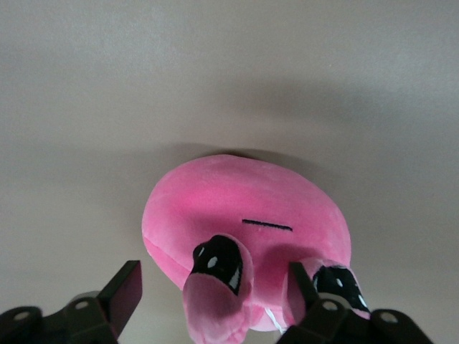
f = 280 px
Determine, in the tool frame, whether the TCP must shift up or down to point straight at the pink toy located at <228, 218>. up
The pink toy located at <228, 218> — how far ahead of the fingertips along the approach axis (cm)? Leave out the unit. 3.2
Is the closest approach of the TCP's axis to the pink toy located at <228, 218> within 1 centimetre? no
